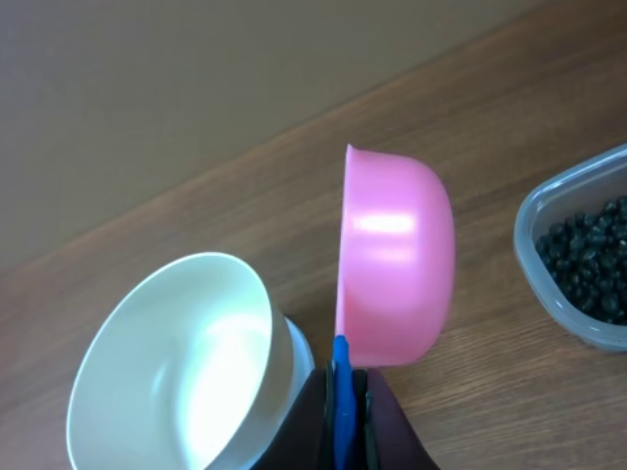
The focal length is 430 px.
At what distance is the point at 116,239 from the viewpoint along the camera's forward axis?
1.982ft

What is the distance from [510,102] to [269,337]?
334 mm

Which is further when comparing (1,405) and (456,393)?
(1,405)

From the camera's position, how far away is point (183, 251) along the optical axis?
20.49 inches

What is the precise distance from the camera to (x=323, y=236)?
429mm

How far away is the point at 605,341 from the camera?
0.20 m

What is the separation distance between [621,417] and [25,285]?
2.406ft

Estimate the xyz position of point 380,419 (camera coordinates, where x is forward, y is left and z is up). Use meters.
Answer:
(0.068, -0.011, -0.030)

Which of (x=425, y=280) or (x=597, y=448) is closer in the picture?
(x=425, y=280)

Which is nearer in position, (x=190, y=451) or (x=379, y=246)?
(x=379, y=246)

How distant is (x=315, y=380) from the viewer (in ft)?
0.28

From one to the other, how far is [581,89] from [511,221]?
0.524ft

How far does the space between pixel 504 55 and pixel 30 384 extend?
658 millimetres

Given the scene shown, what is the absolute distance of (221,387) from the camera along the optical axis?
13.31 inches

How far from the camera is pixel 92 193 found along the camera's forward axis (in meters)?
0.60

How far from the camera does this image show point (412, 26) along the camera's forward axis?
18.59 inches

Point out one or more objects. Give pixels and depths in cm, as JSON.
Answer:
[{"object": "pink scoop", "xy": [391, 261], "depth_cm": 9.8}, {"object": "bowl", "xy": [176, 353], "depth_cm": 36.4}]

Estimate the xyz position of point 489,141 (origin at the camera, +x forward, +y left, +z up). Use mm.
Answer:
(396, -171, 91)
